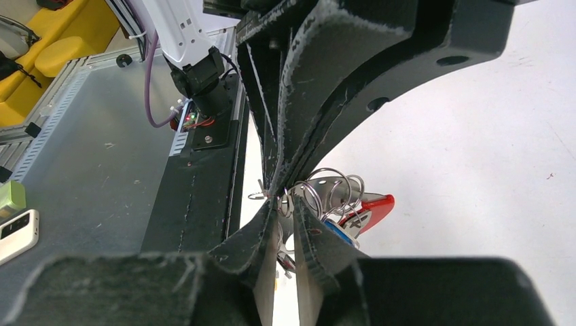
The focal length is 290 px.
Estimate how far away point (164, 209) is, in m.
0.47
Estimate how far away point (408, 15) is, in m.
0.06
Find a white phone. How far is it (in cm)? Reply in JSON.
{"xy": [18, 230], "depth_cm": 50.6}
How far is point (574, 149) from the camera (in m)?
0.38
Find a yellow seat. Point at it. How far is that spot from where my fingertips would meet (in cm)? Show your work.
Where the fingertips would meet: at (285, 200), depth ≈ 14.9 cm
Yellow seat: at (70, 47), depth ≈ 208.3 cm
Ahead = object depth − fingertip depth = 208.3 − 14.9 = 193.4 cm
Right of the fingertips ≈ -155.8 cm
Down from the fingertips ≈ -86.3 cm
Total distance = √(ahead² + right² + down²) = √(193.4² + (-155.8)² + (-86.3)²) = 262.9 cm
